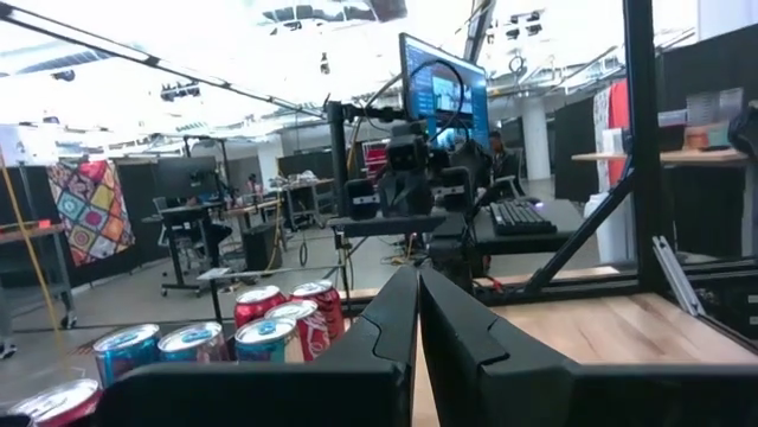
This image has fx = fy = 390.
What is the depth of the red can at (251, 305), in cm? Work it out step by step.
Real size: about 5.8 cm
Opposite edges: (234, 313), (281, 293)
Size in the image = sqrt((281 - 234)^2 + (313 - 293)^2) = 51 px
Depth = focal length * real size / size in the image = 390 * 5.8 / 51 = 44.4 cm
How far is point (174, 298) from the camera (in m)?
3.996
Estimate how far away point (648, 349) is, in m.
0.537
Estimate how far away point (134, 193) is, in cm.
515.3
